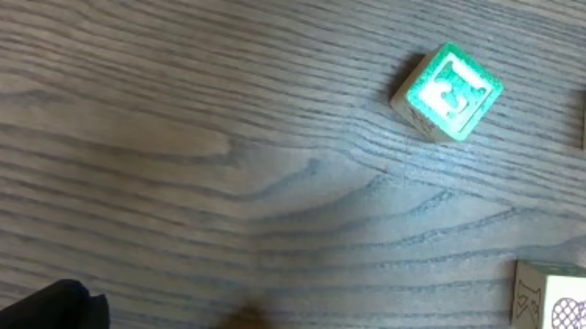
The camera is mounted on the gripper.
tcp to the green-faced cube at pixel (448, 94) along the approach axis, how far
11.7 cm

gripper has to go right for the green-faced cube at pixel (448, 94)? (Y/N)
Y

